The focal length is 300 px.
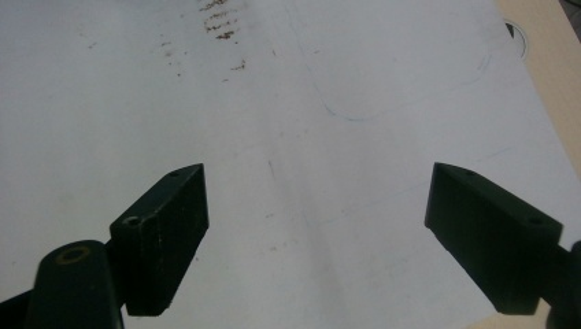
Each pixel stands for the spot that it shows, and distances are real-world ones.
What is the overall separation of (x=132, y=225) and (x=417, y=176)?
249 mm

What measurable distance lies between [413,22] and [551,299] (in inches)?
11.21

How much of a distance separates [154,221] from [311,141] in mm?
204

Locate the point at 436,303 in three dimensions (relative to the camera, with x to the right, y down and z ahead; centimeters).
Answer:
(12.4, 11.8, 25.0)

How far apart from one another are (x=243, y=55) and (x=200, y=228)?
0.700 feet

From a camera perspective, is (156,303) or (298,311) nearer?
(156,303)

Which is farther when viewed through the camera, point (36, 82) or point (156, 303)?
point (36, 82)

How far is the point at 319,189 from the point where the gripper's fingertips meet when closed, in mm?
147

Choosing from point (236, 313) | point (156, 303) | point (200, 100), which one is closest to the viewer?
point (156, 303)

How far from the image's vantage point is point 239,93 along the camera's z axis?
0.869ft

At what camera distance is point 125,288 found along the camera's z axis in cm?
6.9

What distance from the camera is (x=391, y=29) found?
0.284 m

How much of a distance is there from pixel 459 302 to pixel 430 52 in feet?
0.744

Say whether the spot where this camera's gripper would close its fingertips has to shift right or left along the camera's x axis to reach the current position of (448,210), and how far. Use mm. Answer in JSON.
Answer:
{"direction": "right", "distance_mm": 40}

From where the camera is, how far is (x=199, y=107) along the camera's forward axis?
261mm

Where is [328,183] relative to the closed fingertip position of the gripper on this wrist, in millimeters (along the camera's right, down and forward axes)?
(24, 10, 146)

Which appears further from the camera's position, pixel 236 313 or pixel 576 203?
pixel 576 203

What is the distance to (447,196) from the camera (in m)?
0.091

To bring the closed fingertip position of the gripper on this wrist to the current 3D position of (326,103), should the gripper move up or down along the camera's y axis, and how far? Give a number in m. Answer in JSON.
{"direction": "up", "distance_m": 0.061}

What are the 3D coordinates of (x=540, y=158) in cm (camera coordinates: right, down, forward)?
(23.4, -0.5, 27.6)

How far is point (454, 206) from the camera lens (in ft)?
0.289

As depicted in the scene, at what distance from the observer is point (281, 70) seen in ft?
0.887

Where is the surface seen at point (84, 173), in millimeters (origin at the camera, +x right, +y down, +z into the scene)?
(-172, 8, 247)

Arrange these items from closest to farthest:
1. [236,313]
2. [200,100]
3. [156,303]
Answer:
[156,303], [236,313], [200,100]

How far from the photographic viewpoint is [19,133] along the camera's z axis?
249 mm

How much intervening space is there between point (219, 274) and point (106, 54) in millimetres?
217

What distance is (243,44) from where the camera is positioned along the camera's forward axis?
272mm
